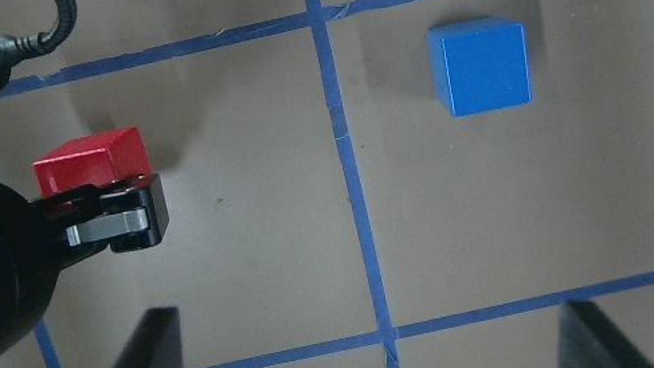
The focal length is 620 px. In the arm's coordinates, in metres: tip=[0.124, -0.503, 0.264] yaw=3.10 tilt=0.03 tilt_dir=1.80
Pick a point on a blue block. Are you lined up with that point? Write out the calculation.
Blue block: at (480, 62)
Spot straight below the gripper: (335, 124)
Gap right in the image ≈ 0.084 m
Gap up in the image ≈ 0.045 m
Image right, in the arm's axes = (cos(yaw), sin(yaw)) = (cos(3.10), sin(3.10)) = (-0.999, 0.042)
Image up, in the arm's axes = (-sin(yaw), cos(yaw)) = (-0.042, -0.999)
Move = gap right × image right + gap up × image up = 0.084 × (-0.999, 0.042) + 0.045 × (-0.042, -0.999) = (-0.086, -0.041) m
New position = tip + move = (0.124, -0.503) + (-0.086, -0.041) = (0.038, -0.544) m
Distance to move = √((-0.086)² + (-0.041)²) = 0.095 m
Lined up (within 0.02 m)? 0.095 ≥ 0.02, so no
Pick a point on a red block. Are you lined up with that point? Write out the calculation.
Red block: at (104, 159)
Spot straight below the gripper: (335, 124)
Gap right in the image ≈ -0.136 m
Gap up in the image ≈ -0.004 m
Image right, in the arm's axes = (cos(yaw), sin(yaw)) = (cos(3.10), sin(3.10)) = (-0.999, 0.042)
Image up, in the arm's axes = (-sin(yaw), cos(yaw)) = (-0.042, -0.999)
Move = gap right × image right + gap up × image up = -0.136 × (-0.999, 0.042) + (-0.004) × (-0.042, -0.999) = (0.136, -0.002) m
New position = tip + move = (0.124, -0.503) + (0.136, -0.002) = (0.260, -0.505) m
Distance to move = √(0.136² + (-0.002)²) = 0.136 m
Lined up (within 0.02 m)? 0.136 ≥ 0.02, so no
